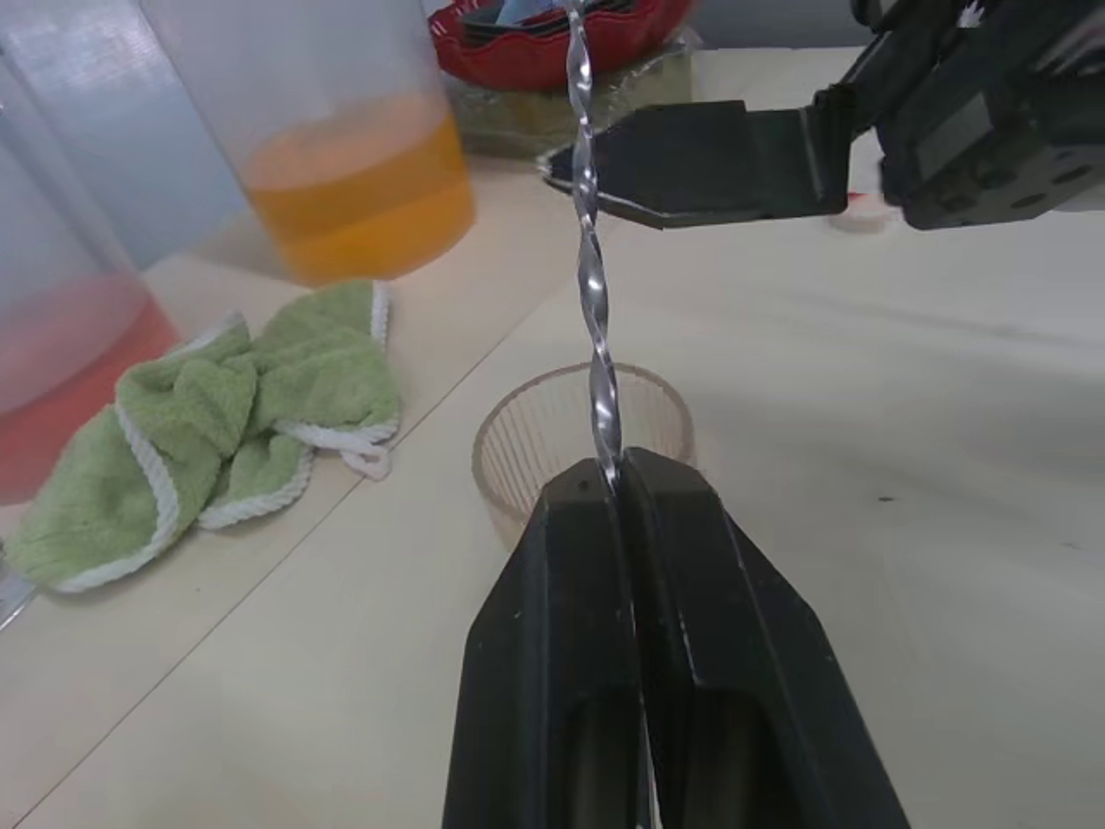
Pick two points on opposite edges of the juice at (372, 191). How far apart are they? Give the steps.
True size: about 14.3 cm
Endpoints: (268, 229), (462, 160)
Apparent size = sqrt((462 - 268)^2 + (229 - 160)^2) = 206 px
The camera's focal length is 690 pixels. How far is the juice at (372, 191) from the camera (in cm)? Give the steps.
Distance = focal length * true size / apparent size = 690 * 14.3 / 206 = 47.9 cm
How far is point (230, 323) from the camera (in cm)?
40.1
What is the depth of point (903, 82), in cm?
13.7
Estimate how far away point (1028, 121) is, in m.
0.104
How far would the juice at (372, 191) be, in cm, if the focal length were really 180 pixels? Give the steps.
Distance = focal length * true size / apparent size = 180 * 14.3 / 206 = 12.5 cm
